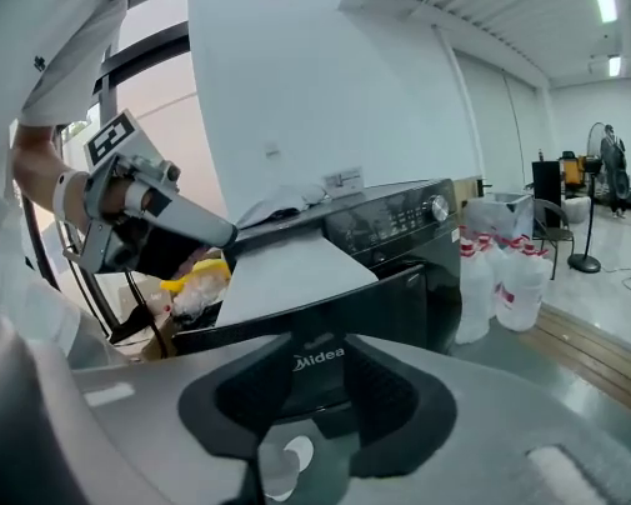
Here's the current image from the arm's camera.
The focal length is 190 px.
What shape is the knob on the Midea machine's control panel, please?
Round.
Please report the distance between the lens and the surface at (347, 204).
16.1 inches.
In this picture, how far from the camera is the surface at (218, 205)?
53.3 inches.
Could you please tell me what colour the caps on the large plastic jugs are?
The caps on the jugs are red.
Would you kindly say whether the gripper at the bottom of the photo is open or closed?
It is open.
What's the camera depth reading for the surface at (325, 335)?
5.8 inches.
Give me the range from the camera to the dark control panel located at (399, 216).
15.4 inches.
